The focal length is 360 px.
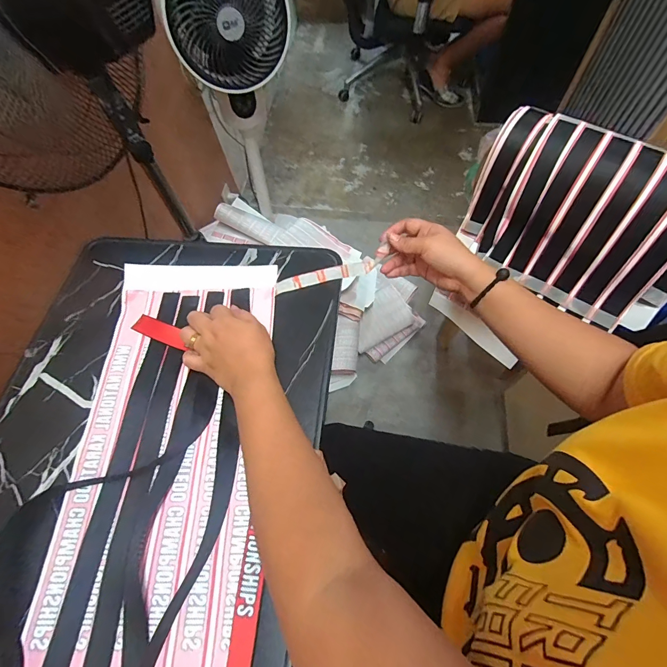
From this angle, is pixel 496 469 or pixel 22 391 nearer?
pixel 22 391

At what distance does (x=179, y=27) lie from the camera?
0.675 metres

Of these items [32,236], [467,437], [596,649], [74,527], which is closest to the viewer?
[596,649]

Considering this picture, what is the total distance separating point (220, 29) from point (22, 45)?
377mm

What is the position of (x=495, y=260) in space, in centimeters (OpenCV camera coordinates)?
(25.7, -11.5, 57.4)

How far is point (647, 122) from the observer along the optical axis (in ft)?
3.627

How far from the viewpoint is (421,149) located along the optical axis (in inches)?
64.36

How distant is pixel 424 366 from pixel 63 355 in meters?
0.934

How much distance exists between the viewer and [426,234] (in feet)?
1.546

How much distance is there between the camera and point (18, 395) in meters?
0.448

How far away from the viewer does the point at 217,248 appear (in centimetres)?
54.8

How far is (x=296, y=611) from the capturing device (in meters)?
0.226

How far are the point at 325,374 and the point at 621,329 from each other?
426 mm

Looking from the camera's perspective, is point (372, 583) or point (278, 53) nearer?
point (372, 583)

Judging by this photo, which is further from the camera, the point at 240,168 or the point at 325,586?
the point at 240,168

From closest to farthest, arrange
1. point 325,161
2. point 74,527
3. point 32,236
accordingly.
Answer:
1. point 74,527
2. point 32,236
3. point 325,161

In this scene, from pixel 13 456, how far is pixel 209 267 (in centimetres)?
31.7

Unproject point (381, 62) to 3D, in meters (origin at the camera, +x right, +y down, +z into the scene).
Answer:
(0.236, -1.342, 1.795)

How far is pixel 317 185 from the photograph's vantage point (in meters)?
1.588

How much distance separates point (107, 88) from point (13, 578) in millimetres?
579

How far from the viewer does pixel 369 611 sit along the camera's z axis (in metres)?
0.211

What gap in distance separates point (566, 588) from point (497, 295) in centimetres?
29.9

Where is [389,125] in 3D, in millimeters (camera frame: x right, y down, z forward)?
(262, -971, 1691)
